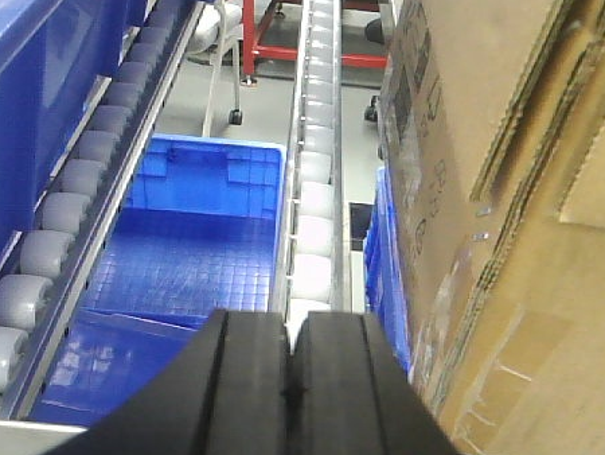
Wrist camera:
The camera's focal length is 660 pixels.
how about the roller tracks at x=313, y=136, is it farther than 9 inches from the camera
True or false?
True.
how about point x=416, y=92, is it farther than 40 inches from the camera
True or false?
False.
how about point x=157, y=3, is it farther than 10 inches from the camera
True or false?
True.
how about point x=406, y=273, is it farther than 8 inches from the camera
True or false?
True.
